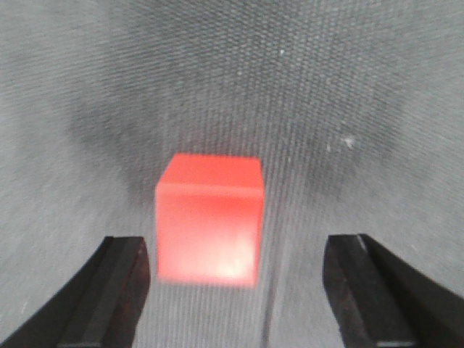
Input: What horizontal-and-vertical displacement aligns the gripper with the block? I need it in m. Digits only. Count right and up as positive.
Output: (-0.007, 0.017)
